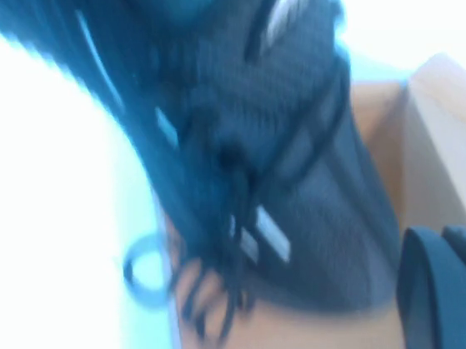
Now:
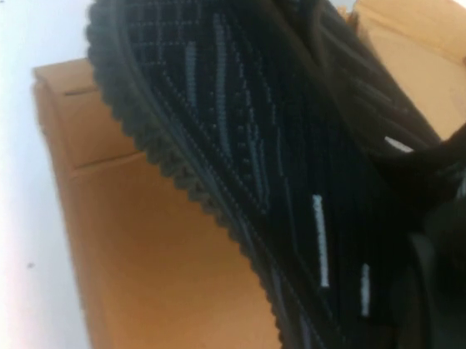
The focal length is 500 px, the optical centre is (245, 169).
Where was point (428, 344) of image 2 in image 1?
on the gripper
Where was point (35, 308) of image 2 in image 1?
[117, 287]
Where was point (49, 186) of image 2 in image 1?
[142, 192]
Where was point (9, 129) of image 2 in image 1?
[117, 143]
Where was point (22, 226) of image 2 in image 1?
[116, 220]
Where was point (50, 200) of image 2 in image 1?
[141, 203]
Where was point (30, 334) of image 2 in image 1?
[110, 307]
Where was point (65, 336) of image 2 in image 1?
[138, 314]
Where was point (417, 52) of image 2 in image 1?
out of view
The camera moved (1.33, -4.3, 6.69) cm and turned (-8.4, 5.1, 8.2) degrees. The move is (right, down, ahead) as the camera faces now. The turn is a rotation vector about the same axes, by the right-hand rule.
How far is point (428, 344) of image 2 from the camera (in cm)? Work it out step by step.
Match in image 1: it moves with the camera, so can't triangulate
Estimated depth ≈ 7.3 cm
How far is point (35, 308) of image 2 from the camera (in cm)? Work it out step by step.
Match in image 1: (117, 287)
Lens distortion: small
Corrected for the turn = (117, 287) rotated by (8.4, -5.1, -8.2) degrees = (86, 234)
Parallax in y = 234 - 308 = -74 px
Pixels from centre = 234 - 169 = 65 px
Depth = (focal length · move down - pixels from centre · move ahead) / parallax = (500 · (-4.3) - 65 · 6.69) / (-74) = (-2150 - 434.85) / (-74) = -2584.85 / (-74) = 34.9 cm
